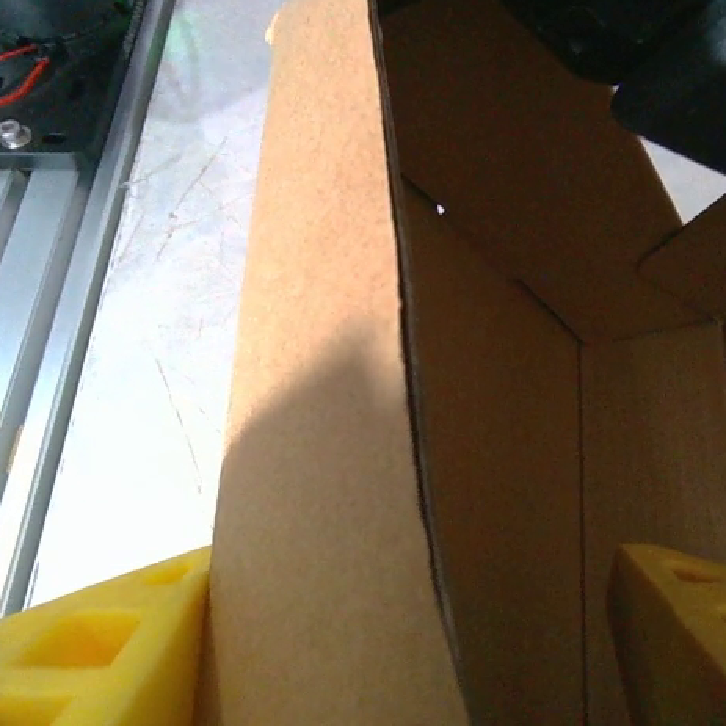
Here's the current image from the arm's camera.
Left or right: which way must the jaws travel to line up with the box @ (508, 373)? Right
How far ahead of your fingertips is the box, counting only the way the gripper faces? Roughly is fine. Around 10 cm
